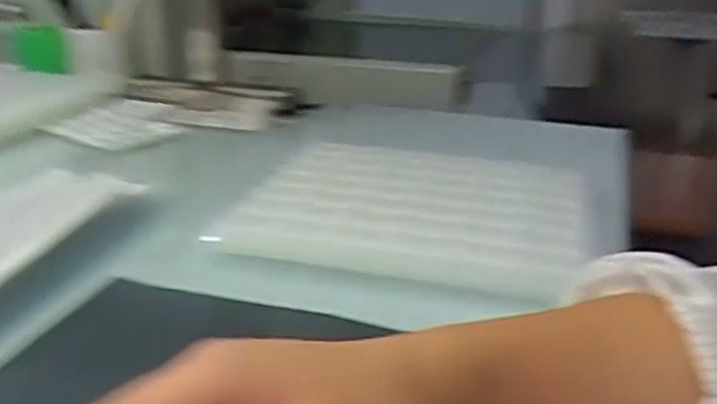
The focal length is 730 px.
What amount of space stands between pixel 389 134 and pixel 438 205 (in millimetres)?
480

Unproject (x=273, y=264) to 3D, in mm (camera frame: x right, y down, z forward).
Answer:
(-60, 44, 514)

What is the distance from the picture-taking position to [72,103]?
37.50 inches

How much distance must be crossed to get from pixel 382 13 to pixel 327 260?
5.170 ft

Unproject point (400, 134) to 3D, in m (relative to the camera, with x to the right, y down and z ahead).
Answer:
(0.059, -0.096, 1.037)

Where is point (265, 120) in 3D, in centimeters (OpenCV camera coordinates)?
(-11.9, -10.4, 92.8)

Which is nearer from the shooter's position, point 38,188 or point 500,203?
point 500,203

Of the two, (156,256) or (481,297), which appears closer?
(481,297)

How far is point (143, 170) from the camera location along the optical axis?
78.3 cm

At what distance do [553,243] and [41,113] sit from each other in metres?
0.691

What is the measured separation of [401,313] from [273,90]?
601mm

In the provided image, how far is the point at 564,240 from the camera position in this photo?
510mm

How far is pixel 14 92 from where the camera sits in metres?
0.936

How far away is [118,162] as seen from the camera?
0.791 meters

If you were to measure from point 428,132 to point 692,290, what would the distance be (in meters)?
0.691

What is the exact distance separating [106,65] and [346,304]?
799mm

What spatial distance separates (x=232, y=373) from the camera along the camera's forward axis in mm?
239

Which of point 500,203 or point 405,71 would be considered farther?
point 405,71

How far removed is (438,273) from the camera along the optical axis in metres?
0.488

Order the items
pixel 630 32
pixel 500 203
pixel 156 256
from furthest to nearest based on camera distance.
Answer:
pixel 630 32, pixel 500 203, pixel 156 256

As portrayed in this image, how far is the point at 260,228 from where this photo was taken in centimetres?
53.6

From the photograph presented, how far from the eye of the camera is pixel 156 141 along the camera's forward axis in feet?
2.710

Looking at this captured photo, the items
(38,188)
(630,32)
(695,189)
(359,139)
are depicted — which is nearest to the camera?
(38,188)
